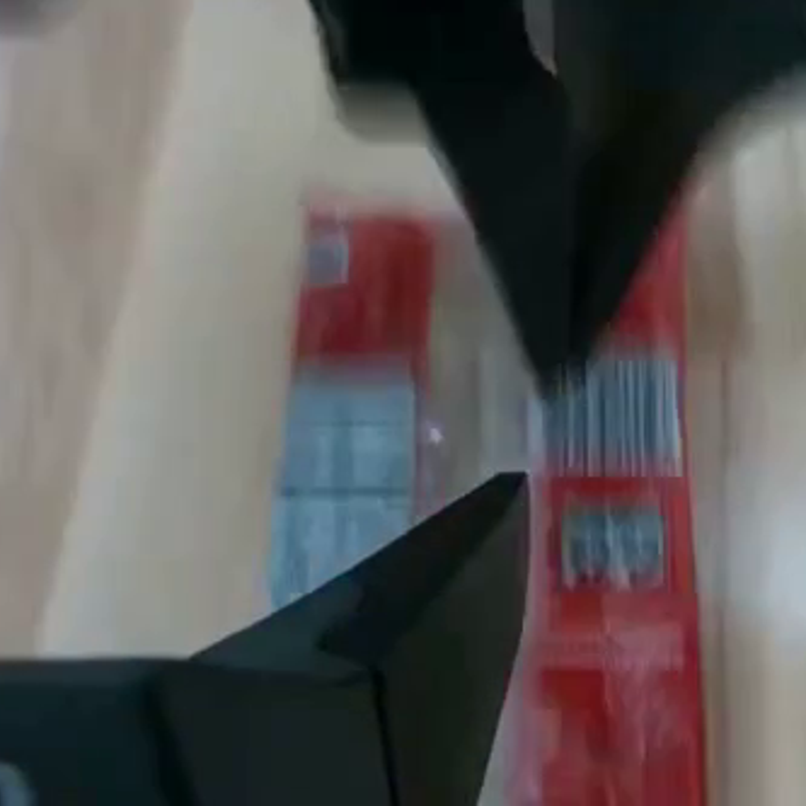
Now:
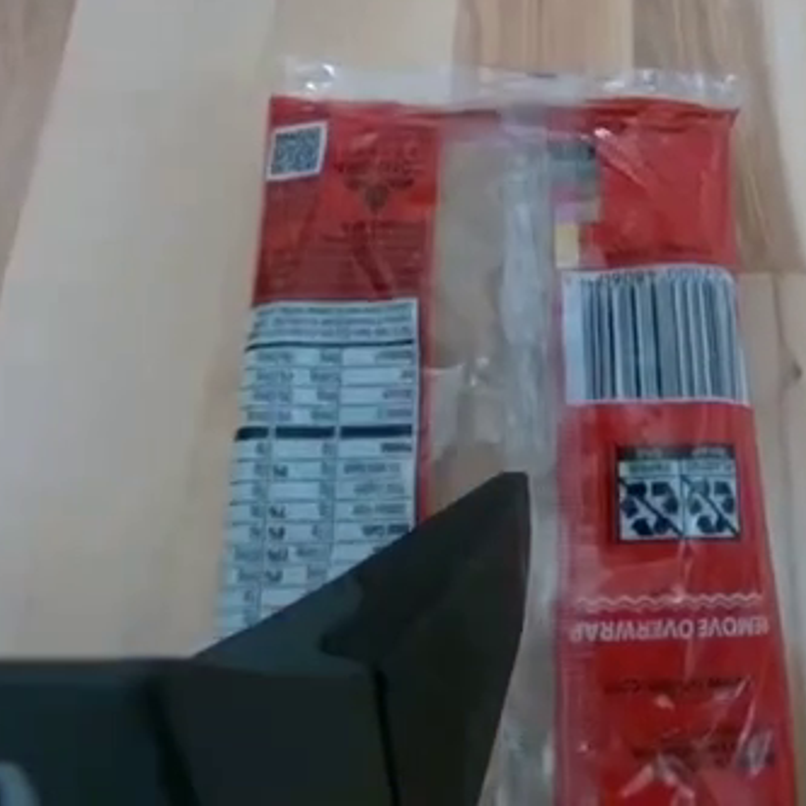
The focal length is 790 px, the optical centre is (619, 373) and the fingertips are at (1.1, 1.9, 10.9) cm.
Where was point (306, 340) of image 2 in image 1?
[328, 417]
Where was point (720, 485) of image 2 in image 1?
[648, 543]
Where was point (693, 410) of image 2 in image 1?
[629, 475]
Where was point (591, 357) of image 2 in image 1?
[549, 430]
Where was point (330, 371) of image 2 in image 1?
[346, 443]
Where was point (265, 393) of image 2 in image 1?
[297, 460]
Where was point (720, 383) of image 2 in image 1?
[653, 454]
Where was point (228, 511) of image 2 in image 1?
[268, 554]
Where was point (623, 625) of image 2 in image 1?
[564, 657]
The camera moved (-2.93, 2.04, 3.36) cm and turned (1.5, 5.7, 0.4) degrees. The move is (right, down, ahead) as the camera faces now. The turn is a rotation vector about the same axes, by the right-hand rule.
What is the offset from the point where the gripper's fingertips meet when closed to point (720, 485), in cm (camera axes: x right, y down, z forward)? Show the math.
Match in image 1: (648, 543)
Lens distortion: small
Without the rotation = (648, 543) rotated by (-1.5, -5.7, -0.4) degrees = (571, 565)
Shift in x = 571 − 720 = -149 px
Pixels from centre = 571 − 619 = -48 px
Depth = (focal length × move right − pixels from centre × move ahead) / shift = (790 × (-2.93) − (-48) × 3.36) / (-149) = (-2314.7 − (-161.28)) / (-149) = -2153.42 / (-149) = 14.5 cm
Right of the camera = (x − centre x) × depth / focal length = (720 − 619) × 14.5 / 790 = 1.9 cm
Down from the camera = (y − centre y) × depth / focal length = (485 − 373) × 14.5 / 790 = 2.1 cm
From the fingertips = (right, down, depth) − fingertips = (1.9, 2.1, 14.5) − (1.1, 1.9, 10.9) = (0.8, 0.2, 3.6) cm
Between the fingers? no
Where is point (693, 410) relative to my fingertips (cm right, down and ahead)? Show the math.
Match in image 1: (629, 475)
Lens distortion: small
Without the rotation = (629, 475) rotated by (-1.5, -5.7, -0.4) degrees = (551, 497)
Shift in x = 551 − 693 = -142 px
Pixels from centre = 551 − 619 = -68 px
Depth = (focal length × move right − pixels from centre × move ahead) / shift = (790 × (-2.93) − (-68) × 3.36) / (-142) = (-2314.7 − (-228.48)) / (-142) = -2086.22 / (-142) = 14.7 cm
Right of the camera = (x − centre x) × depth / focal length = (693 − 619) × 14.7 / 790 = 1.4 cm
Down from the camera = (y − centre y) × depth / focal length = (410 − 373) × 14.7 / 790 = 0.7 cm
From the fingertips = (right, down, depth) − fingertips = (1.4, 0.7, 14.7) − (1.1, 1.9, 10.9) = (0.3, -1.2, 3.8) cm
Between the fingers? no
